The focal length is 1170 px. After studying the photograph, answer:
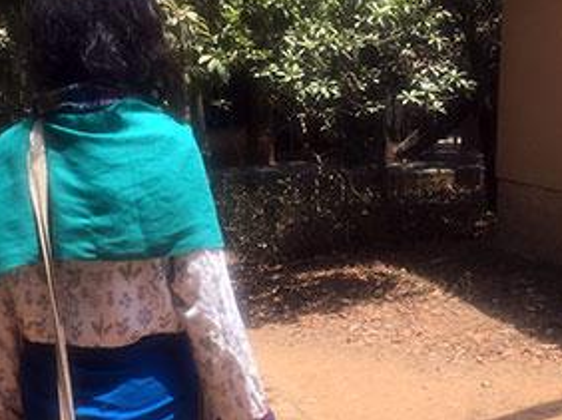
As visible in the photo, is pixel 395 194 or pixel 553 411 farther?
pixel 395 194

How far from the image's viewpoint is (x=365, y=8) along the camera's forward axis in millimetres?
9369

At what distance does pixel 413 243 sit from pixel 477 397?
5452 mm

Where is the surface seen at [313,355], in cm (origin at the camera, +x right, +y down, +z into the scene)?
(22, 96, 770)

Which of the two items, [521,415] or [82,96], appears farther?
[521,415]

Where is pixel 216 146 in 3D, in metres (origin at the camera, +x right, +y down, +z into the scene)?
(-1.10, -1.07, 19.91)

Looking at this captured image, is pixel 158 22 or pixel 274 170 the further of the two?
pixel 274 170

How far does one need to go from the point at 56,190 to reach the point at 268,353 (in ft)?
18.7

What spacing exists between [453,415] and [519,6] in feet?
17.8

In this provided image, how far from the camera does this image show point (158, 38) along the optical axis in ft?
7.84

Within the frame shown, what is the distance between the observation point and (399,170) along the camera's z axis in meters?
12.6

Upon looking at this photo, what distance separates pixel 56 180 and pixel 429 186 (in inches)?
456

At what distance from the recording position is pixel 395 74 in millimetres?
10302

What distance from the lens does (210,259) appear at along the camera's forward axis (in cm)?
227

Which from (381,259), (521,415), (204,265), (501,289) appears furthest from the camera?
(381,259)

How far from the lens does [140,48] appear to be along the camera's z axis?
7.66 feet

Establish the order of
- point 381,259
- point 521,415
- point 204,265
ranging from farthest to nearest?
1. point 381,259
2. point 521,415
3. point 204,265

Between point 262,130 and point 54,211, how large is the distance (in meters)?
13.4

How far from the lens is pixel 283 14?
353 inches

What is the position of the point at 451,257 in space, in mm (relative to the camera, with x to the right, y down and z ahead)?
(1557, 443, 10786)

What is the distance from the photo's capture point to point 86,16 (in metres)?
2.27

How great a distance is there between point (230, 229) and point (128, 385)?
8.87 meters

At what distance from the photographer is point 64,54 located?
229cm
